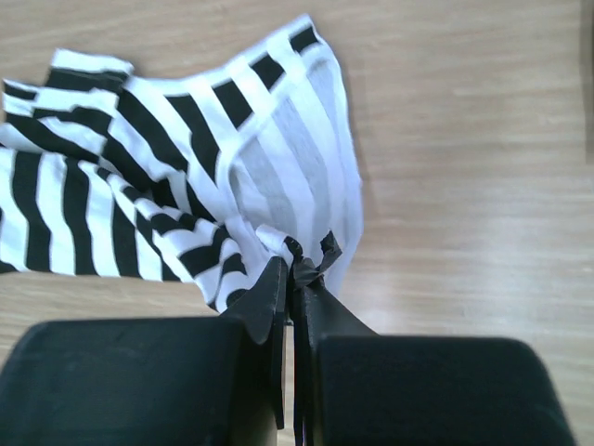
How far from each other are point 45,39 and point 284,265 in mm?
376

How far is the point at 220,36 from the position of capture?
29.7cm

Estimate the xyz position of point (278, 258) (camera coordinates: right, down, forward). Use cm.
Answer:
(-0.7, 1.4, 13.9)

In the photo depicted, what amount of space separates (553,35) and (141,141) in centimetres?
31.4

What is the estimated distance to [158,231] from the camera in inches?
10.27

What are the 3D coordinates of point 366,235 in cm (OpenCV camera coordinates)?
(5.1, 1.0, 27.4)

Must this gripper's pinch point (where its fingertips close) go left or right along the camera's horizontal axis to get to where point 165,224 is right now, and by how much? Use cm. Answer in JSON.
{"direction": "left", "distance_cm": 9.3}

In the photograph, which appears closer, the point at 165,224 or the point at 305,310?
the point at 305,310

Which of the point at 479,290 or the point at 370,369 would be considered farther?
the point at 479,290

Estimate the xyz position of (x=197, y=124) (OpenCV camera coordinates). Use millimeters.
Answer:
(-83, -81, 298)

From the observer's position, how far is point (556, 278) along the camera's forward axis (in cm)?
24.0

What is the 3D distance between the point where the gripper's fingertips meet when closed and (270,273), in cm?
3.0

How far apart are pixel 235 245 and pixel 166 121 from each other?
12.9 centimetres

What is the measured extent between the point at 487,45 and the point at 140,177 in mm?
284

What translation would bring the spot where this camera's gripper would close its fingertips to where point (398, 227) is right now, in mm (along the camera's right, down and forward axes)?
(76, -15, 117)

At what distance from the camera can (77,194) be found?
30.9 cm

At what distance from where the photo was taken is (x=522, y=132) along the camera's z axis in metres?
0.241

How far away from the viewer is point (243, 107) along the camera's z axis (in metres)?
0.289

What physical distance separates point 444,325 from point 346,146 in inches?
5.85

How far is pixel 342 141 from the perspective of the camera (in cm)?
27.0

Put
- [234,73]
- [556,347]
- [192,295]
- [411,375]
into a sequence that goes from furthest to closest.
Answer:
1. [192,295]
2. [234,73]
3. [556,347]
4. [411,375]

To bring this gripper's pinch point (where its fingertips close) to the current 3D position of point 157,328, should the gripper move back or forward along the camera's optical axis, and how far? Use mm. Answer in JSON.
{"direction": "back", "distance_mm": 115}

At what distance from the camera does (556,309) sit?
0.241 metres

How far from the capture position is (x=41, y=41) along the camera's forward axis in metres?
0.350

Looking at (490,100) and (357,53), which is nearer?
(490,100)

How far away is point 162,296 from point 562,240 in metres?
0.316

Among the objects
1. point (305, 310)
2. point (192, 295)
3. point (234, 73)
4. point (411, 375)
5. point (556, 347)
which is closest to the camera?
point (411, 375)
